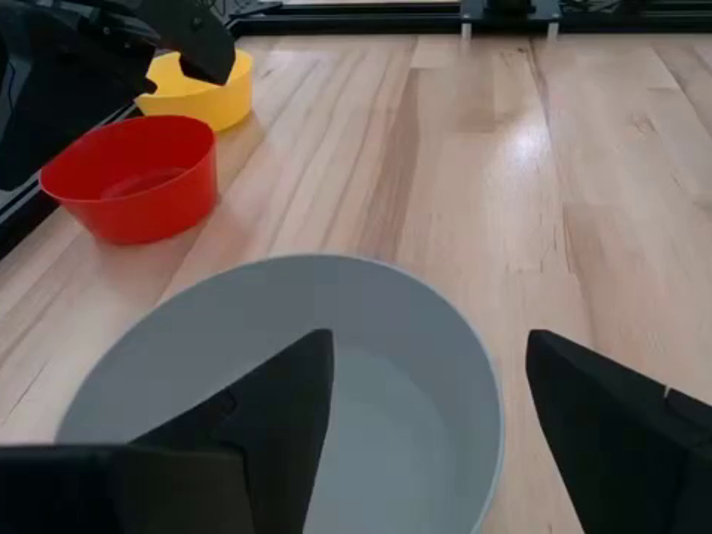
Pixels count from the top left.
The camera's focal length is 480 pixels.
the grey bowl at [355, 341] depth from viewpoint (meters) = 0.242
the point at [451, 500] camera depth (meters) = 0.184
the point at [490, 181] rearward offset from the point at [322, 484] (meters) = 0.163
